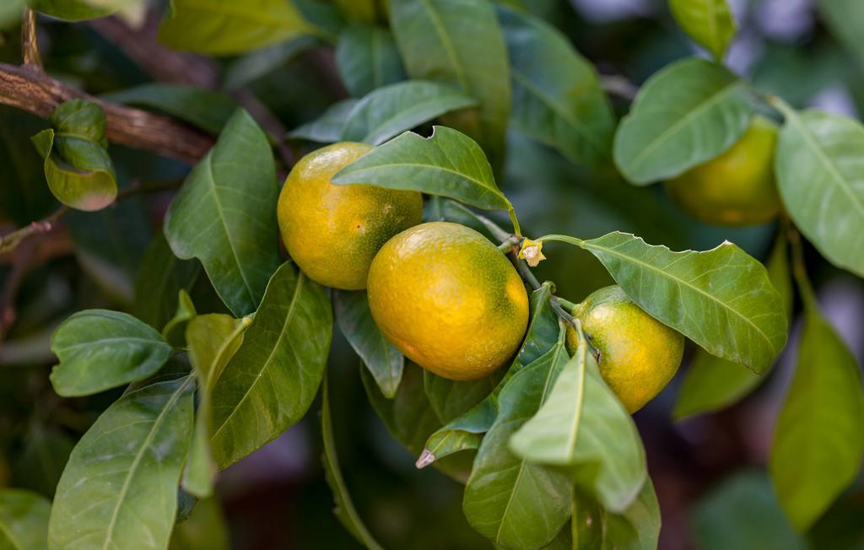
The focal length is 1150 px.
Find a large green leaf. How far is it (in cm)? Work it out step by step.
Pixel: (700, 295)
Endpoints: (564, 236), (785, 338)
Size in pixels = sqrt((785 - 564)^2 + (338 - 236)^2) = 243 px
Real size: about 8.7 cm
Distance = focal length * real size / size in pixels = 1150 * 8.7 / 243 = 41.2 cm
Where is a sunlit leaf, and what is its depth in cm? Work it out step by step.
Pixel: (273, 368)
Endpoints: (226, 466), (311, 282)
Size in pixels = sqrt((311 - 226)^2 + (466 - 282)^2) = 203 px
Real size: about 7.4 cm
Distance = focal length * real size / size in pixels = 1150 * 7.4 / 203 = 41.9 cm
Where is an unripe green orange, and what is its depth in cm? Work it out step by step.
Pixel: (340, 217)
Endpoints: (310, 153), (364, 288)
Size in pixels = sqrt((364 - 310)^2 + (288 - 153)^2) = 145 px
Real size: about 5.3 cm
Distance = focal length * real size / size in pixels = 1150 * 5.3 / 145 = 42.0 cm
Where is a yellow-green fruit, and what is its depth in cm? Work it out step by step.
Pixel: (447, 299)
Endpoints: (386, 245), (511, 355)
Size in pixels = sqrt((511 - 386)^2 + (355 - 245)^2) = 167 px
Real size: about 5.7 cm
Distance = focal length * real size / size in pixels = 1150 * 5.7 / 167 = 39.3 cm
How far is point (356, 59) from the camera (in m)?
0.530
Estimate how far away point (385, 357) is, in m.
0.438
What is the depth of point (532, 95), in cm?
54.6
